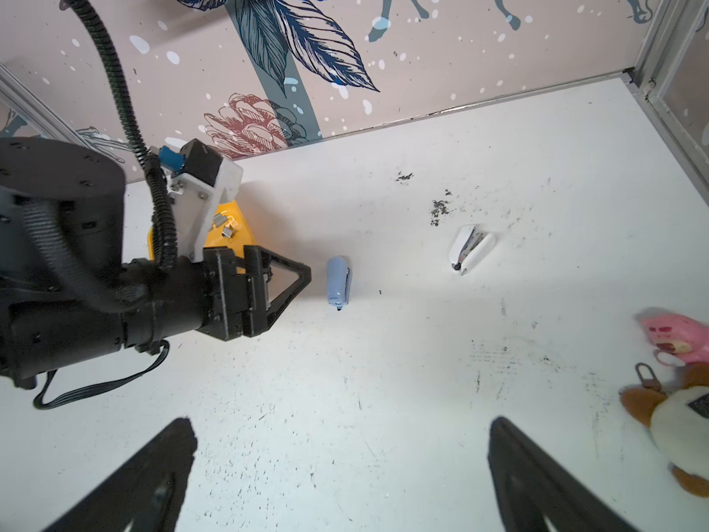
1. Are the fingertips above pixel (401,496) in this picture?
yes
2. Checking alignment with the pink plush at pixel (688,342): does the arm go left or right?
right
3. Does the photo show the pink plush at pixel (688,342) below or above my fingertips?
above
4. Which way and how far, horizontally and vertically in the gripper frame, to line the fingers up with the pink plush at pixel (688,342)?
0.294 m right and 0.082 m down
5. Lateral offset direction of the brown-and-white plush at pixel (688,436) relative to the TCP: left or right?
right
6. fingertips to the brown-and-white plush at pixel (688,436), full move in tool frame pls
0.262 m right, 0.123 m down and 0.079 m forward
